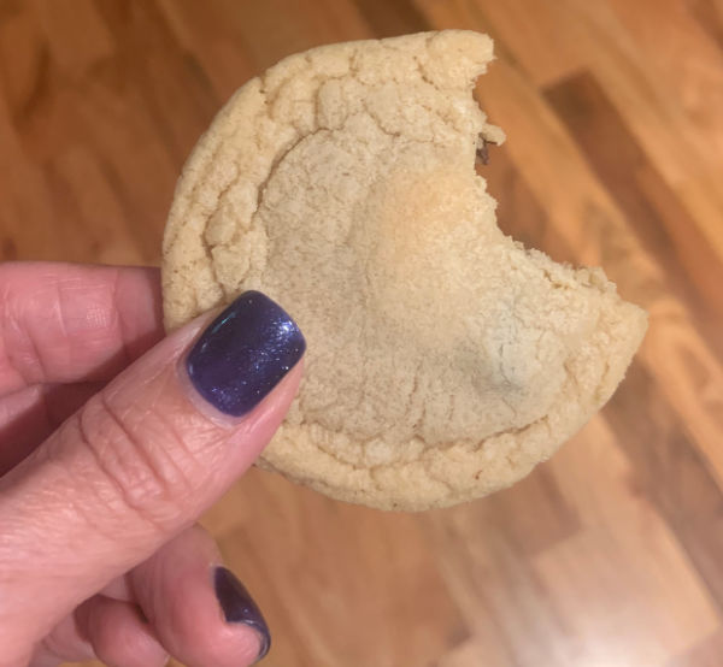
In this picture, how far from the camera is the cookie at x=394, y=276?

16.1cm

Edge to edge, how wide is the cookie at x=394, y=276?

6.9cm

